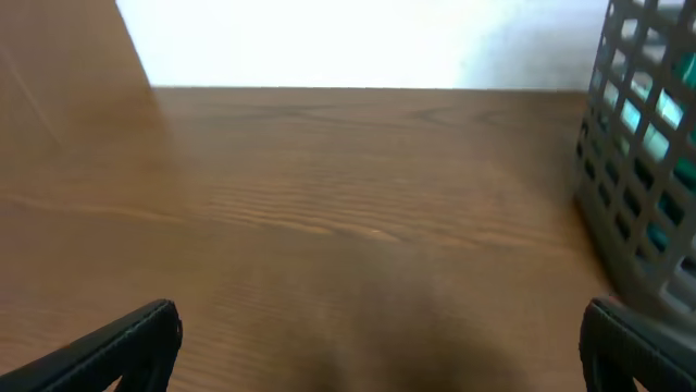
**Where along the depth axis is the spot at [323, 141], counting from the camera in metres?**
About 0.484m.

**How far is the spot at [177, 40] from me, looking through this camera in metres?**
About 0.629m.

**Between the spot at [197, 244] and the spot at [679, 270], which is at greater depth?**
The spot at [197, 244].

